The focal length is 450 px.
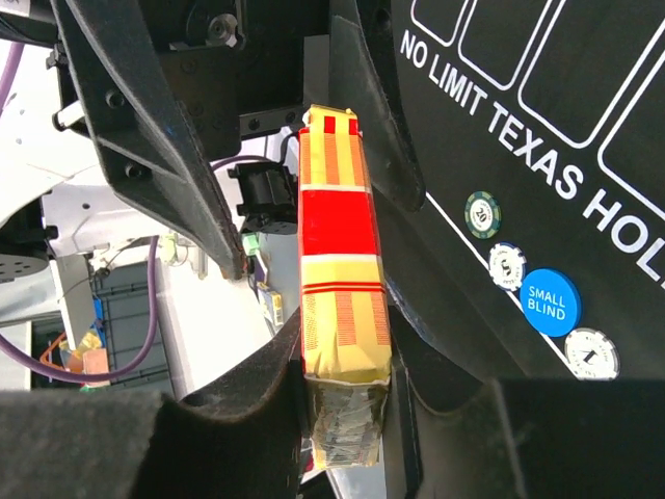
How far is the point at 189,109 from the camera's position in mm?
193

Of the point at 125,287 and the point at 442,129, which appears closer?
the point at 442,129

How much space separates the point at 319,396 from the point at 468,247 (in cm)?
32.3

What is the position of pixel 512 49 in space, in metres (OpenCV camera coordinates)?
(0.131, -0.145, 0.319)

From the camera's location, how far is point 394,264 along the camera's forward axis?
51.8 centimetres

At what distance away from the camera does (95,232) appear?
46.1 cm

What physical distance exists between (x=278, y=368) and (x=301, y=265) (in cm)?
3.1

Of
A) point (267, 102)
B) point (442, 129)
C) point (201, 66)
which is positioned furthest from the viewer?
point (442, 129)

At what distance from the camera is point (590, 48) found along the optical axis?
0.874ft

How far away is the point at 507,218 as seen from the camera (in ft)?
1.147

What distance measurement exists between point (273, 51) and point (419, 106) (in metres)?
0.258

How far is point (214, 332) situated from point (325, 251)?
2089 millimetres

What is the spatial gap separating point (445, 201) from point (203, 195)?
30.7 centimetres

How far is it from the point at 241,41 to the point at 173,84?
3.4 centimetres

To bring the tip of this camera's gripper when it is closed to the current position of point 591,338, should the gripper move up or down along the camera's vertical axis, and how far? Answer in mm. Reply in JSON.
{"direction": "down", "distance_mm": 39}

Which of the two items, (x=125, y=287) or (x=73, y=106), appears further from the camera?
(x=125, y=287)

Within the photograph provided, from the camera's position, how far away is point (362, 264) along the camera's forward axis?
11.3 centimetres

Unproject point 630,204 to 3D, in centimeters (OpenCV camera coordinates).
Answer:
(17.8, -2.7, 25.9)

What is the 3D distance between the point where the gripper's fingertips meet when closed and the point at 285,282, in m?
0.768

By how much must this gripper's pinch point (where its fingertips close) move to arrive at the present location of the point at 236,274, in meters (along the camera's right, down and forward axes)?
(-0.037, -0.012, 0.002)

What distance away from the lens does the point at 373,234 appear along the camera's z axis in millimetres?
120

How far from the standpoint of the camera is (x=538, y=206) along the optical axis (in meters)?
0.320

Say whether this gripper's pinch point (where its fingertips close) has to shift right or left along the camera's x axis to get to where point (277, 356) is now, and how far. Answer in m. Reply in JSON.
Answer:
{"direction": "left", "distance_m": 0.017}

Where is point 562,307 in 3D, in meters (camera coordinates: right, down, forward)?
(0.162, 0.041, 0.308)

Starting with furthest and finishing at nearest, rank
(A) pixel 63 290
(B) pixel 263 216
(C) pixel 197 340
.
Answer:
(C) pixel 197 340 → (A) pixel 63 290 → (B) pixel 263 216

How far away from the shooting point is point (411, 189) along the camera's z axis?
7.15 inches
